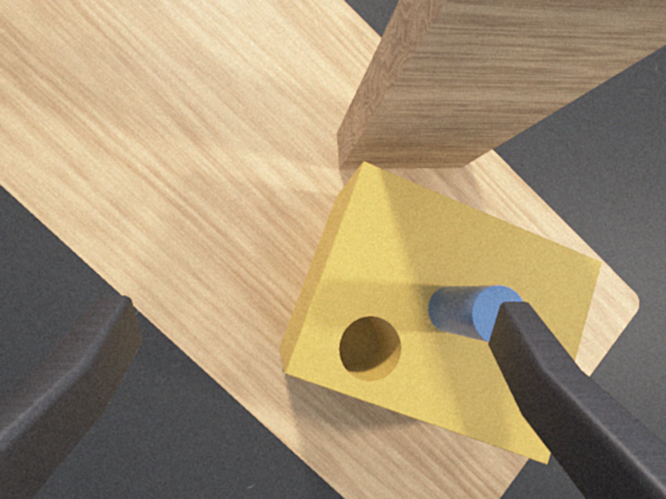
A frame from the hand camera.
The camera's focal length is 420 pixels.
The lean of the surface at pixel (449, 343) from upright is 90 degrees.
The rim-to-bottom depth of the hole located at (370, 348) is 4.3 centimeters.
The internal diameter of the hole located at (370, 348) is 3.0 centimeters.
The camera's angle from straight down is 11 degrees.
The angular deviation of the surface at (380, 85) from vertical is 0 degrees.
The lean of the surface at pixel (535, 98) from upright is 0 degrees.
